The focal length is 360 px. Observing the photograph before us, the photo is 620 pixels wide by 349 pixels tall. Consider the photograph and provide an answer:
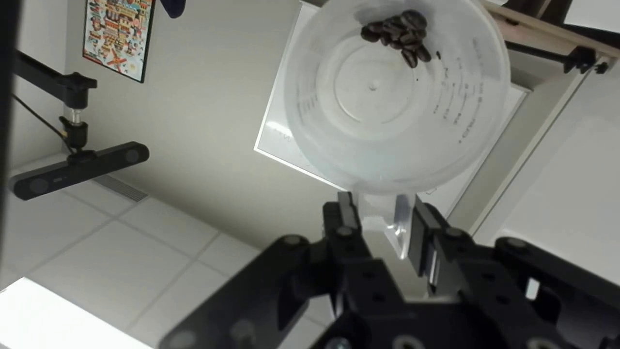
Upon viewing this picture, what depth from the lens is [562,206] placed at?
166.6 centimetres

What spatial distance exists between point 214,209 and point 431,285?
2.229 m

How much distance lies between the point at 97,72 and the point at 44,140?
1.778 ft

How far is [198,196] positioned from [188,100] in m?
0.604

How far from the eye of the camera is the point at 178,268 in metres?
1.911

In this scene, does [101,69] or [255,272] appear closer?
[255,272]

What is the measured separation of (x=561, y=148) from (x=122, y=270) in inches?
85.35

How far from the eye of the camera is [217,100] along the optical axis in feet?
6.546

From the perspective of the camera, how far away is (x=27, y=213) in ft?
6.119

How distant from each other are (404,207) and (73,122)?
469mm

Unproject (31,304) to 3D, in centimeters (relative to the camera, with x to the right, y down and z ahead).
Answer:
(-118.5, 55.0, 151.0)

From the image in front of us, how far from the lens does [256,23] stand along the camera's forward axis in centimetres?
180.6

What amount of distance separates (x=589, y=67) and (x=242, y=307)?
1.649 m

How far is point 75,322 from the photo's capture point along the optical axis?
151.4cm

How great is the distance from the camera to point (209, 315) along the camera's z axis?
88 millimetres

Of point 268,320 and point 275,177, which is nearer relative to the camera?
point 268,320

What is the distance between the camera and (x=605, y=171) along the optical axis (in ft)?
5.060

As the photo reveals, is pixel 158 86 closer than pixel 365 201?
No

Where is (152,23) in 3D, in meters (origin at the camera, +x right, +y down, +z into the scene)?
(-0.858, -0.825, 1.929)

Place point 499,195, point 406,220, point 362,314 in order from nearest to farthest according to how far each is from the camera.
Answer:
point 362,314, point 406,220, point 499,195

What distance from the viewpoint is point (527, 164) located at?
1.687 metres

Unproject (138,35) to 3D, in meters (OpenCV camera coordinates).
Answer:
(-0.948, -0.772, 1.963)

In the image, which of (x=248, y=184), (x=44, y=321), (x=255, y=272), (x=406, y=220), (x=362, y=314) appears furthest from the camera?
(x=248, y=184)
